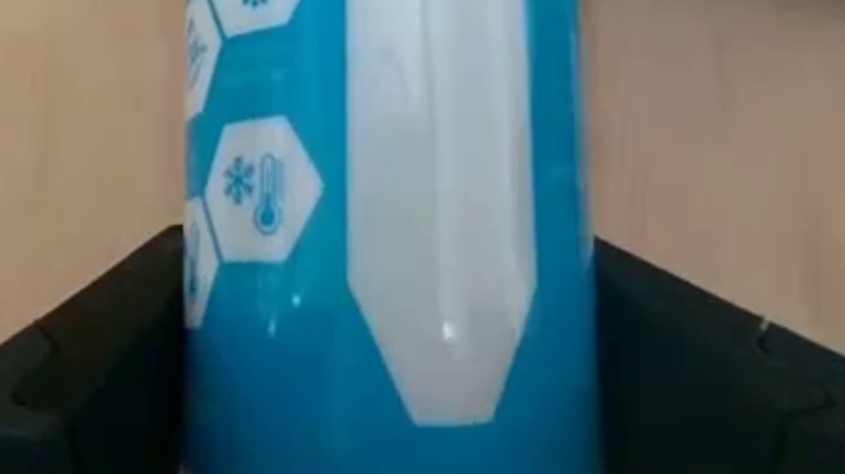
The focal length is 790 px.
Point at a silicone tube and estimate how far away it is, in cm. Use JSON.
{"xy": [394, 392], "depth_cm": 7.1}
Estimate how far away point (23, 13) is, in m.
0.167
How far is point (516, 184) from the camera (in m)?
0.076
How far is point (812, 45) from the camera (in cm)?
18.3
